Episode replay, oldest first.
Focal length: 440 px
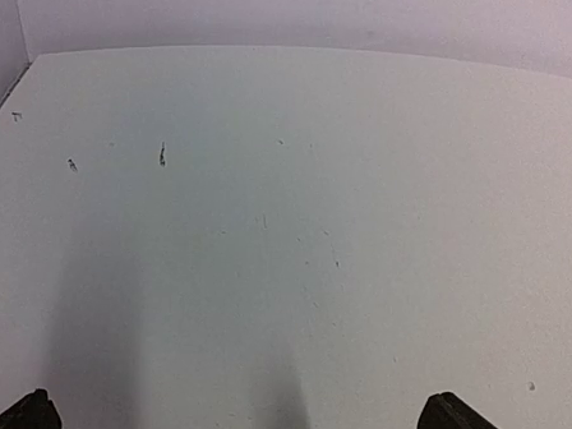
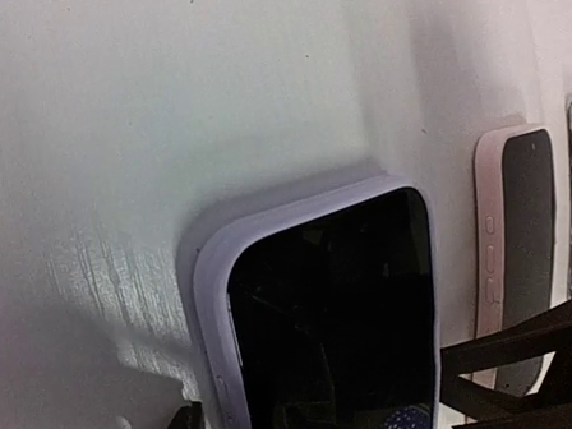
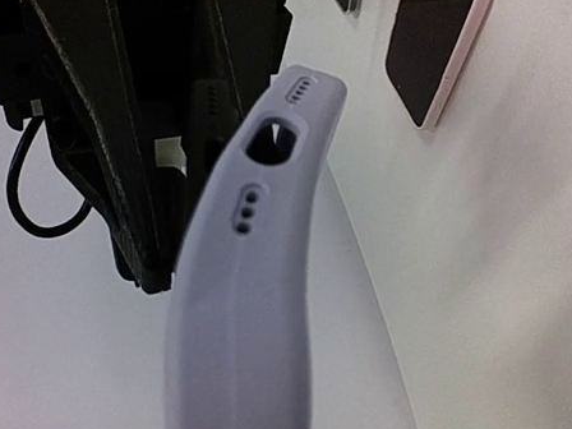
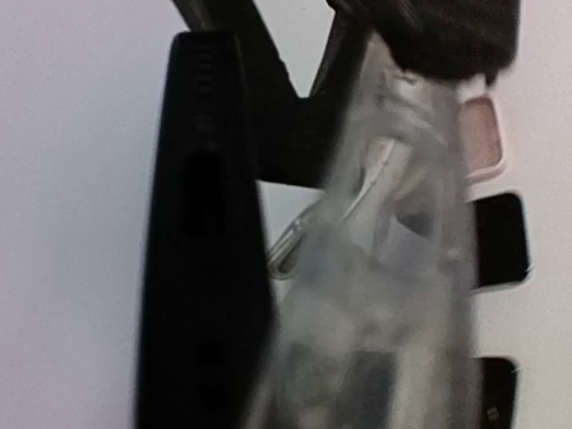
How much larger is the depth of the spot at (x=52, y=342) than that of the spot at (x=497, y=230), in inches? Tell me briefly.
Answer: Roughly 6.5 inches.
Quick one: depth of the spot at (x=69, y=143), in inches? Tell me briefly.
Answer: 20.8 inches.
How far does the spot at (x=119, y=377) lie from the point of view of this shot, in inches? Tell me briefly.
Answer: Looks like 20.5 inches.
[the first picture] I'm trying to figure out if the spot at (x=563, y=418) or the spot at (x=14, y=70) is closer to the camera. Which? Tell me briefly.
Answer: The spot at (x=563, y=418) is closer.
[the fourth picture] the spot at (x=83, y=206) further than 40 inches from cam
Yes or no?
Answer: No
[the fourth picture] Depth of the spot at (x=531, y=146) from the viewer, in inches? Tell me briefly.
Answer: I'd estimate 12.0 inches.
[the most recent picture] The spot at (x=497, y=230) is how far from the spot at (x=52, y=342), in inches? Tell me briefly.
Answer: About 19.4 inches apart.
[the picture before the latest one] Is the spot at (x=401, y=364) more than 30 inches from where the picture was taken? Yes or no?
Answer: No
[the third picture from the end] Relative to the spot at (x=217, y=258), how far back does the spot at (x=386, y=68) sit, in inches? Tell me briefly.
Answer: The spot at (x=386, y=68) is farther by 1.6 inches.
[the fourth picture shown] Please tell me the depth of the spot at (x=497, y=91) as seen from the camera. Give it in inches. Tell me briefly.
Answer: I'd say 13.5 inches.
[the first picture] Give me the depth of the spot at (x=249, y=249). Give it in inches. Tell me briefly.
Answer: The camera is 9.1 inches from the spot at (x=249, y=249).
